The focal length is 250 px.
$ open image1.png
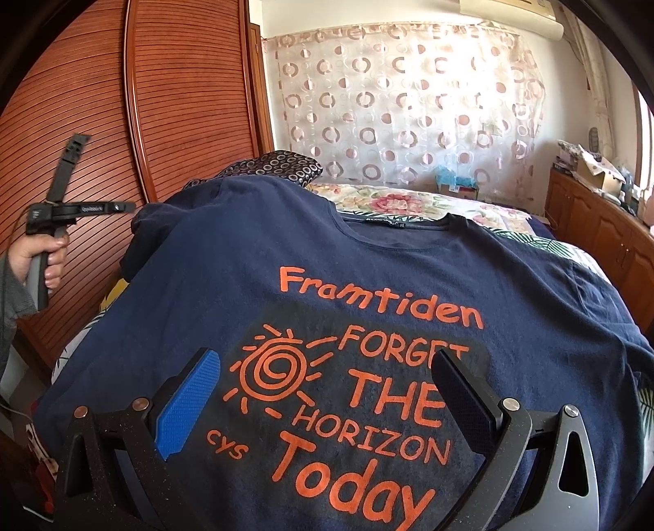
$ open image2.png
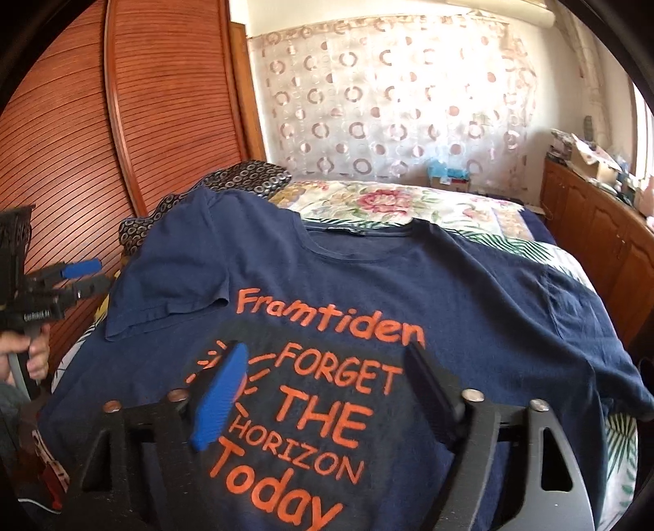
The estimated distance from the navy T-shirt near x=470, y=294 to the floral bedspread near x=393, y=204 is 91.3 cm.
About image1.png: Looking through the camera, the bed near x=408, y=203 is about 113.0 cm away.
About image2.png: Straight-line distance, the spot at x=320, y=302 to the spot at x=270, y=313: 5.4 cm.
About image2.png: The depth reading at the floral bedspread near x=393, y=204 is 107.1 cm.
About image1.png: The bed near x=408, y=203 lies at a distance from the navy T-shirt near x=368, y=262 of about 95.9 cm.
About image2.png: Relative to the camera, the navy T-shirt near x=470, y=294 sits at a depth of 23.7 cm.
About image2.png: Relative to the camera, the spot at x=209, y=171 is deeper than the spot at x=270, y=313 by 76.8 cm.
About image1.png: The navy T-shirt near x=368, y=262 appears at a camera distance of 29.9 cm.
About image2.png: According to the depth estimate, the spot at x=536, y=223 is 88.5 cm from the camera.
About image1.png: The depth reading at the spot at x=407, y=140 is 164.3 cm.
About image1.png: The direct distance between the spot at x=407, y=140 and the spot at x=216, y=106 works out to 135.9 cm.
